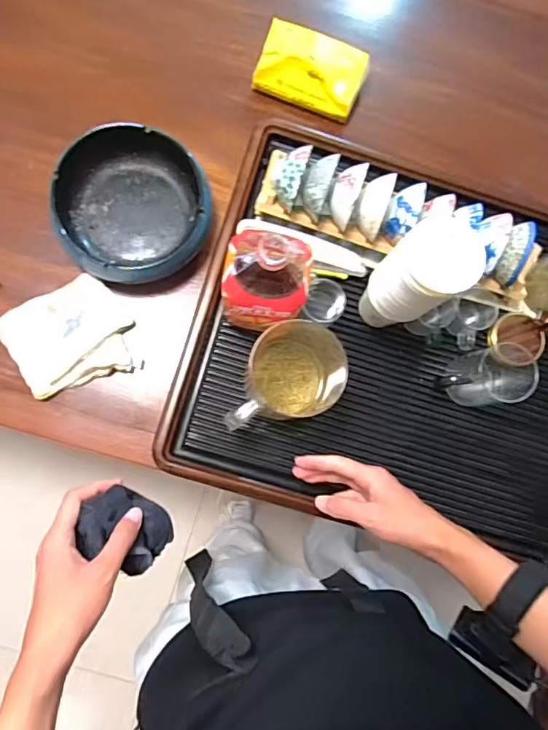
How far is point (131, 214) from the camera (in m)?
0.647
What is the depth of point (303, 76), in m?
0.709
